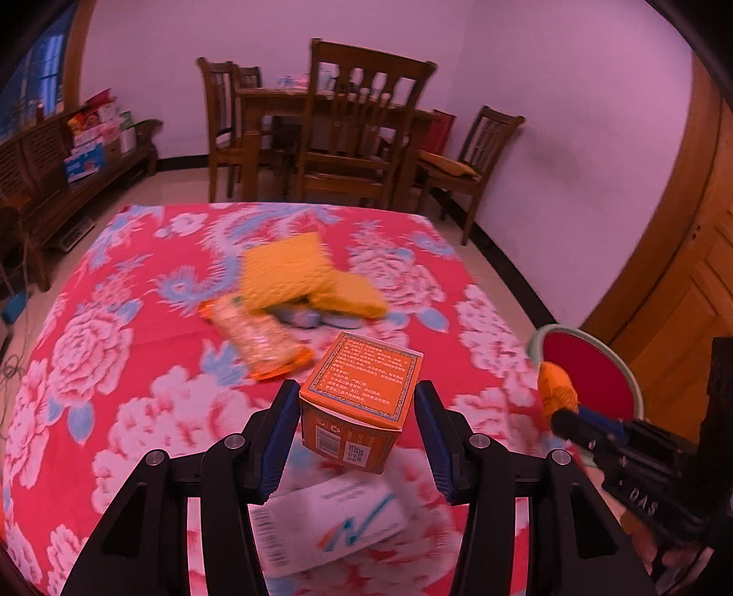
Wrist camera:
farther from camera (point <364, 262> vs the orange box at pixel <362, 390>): point <364, 262>
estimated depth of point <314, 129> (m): 0.92
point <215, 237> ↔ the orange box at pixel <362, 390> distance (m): 0.32
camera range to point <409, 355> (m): 0.13
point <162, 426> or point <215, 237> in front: point <162, 426>
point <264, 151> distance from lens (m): 1.13
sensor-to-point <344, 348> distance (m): 0.13
